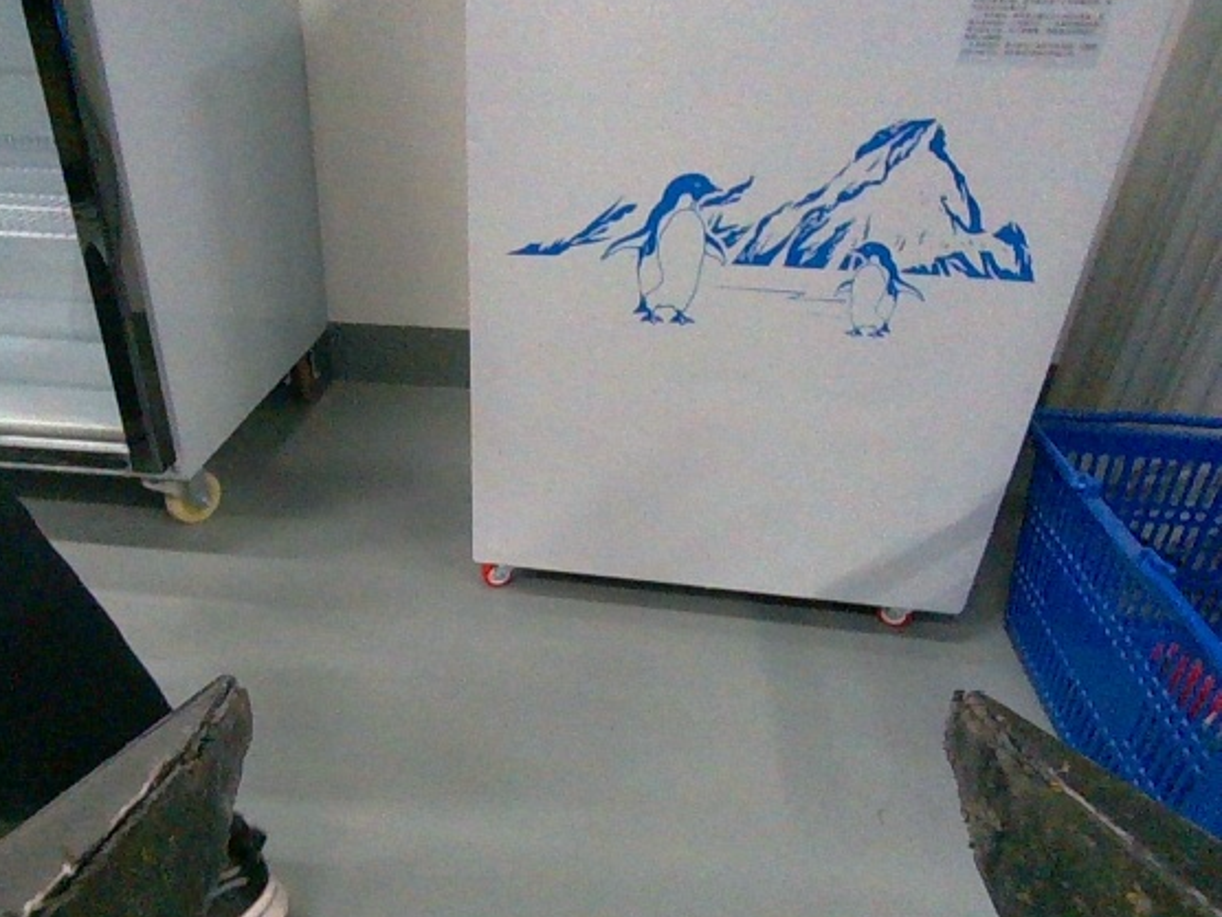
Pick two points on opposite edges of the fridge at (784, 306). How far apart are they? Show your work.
Actual span ~ 51.7 cm
Edges: (471, 306), (1069, 306)
Apparent span = 1069 - 471 = 598 px
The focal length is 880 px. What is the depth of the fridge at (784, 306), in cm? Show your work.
Depth = focal length * actual span / apparent span = 880 * 51.7 / 598 = 76.1 cm
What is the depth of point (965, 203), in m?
0.702
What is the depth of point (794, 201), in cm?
72.3
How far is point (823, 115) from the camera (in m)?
0.686
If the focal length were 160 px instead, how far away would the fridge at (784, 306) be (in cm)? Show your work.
Depth = focal length * actual span / apparent span = 160 * 51.7 / 598 = 13.8 cm
